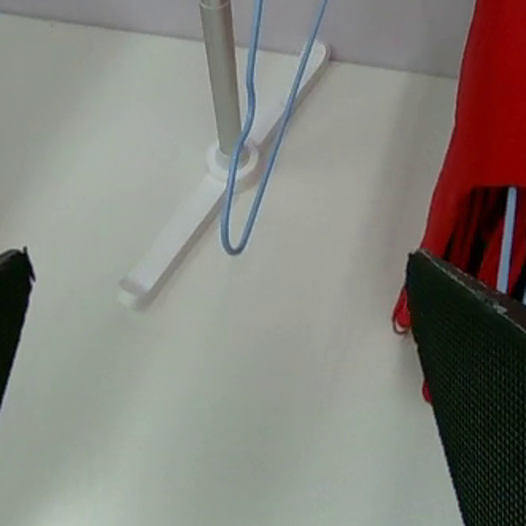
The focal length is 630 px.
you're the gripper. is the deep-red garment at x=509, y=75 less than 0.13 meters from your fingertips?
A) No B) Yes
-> A
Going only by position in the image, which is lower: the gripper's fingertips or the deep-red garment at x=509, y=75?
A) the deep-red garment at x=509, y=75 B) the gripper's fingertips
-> B
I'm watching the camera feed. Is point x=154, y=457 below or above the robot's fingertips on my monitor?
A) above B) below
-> B
